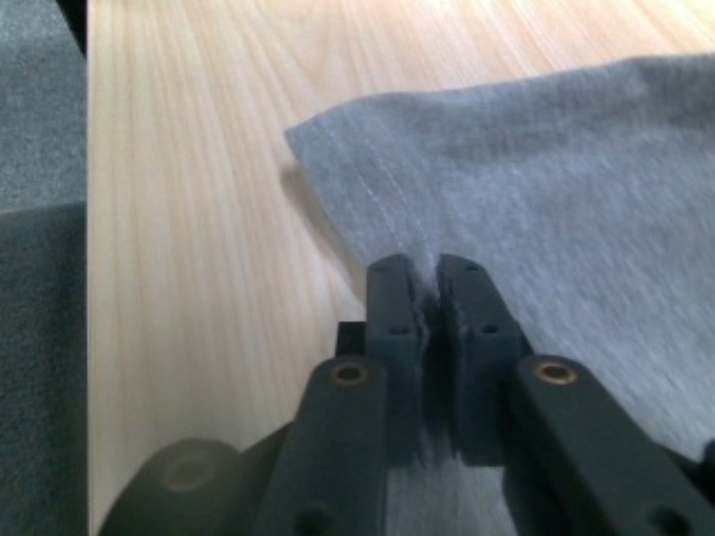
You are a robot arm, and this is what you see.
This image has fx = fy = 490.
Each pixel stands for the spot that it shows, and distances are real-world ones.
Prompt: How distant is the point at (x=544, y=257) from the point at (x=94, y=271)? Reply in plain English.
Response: Roughly 11.0 cm in a straight line.

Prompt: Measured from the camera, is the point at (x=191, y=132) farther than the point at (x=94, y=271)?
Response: Yes.

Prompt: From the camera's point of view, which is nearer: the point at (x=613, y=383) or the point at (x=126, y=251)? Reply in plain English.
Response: The point at (x=613, y=383) is closer.

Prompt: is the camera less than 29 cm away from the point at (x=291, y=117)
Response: Yes.

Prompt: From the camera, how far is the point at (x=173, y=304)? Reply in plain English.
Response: 12.2 cm.

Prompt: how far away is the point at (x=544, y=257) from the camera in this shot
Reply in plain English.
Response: Its depth is about 10.3 cm.

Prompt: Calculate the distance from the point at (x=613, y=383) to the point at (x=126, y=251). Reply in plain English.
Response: Best guess: 11.9 cm.

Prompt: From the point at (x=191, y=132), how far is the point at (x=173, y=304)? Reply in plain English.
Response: 5.7 cm or so.

